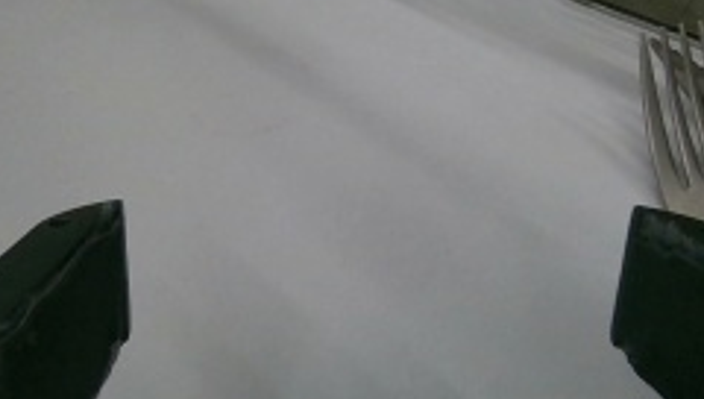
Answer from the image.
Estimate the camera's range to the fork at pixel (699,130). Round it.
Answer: 17 cm
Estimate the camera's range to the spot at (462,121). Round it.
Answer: 18 cm
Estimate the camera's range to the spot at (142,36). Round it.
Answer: 22 cm
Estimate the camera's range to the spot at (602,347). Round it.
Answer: 14 cm
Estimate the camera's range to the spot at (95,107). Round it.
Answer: 20 cm
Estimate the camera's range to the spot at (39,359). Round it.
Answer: 6 cm
